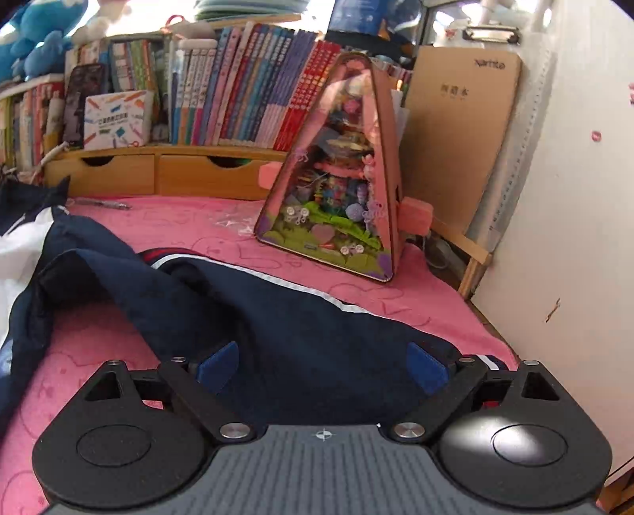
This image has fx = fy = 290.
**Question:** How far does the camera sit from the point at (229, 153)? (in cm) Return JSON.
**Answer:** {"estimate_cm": 43.0}

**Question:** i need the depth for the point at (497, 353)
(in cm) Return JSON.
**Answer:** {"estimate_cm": 26.6}

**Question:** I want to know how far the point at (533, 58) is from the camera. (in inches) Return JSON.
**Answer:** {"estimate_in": 8.6}

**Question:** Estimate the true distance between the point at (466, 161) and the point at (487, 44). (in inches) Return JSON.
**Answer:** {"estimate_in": 7.2}

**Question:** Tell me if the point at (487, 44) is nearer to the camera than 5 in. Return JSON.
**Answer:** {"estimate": false}

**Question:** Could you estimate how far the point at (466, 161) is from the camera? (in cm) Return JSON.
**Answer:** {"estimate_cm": 33.0}

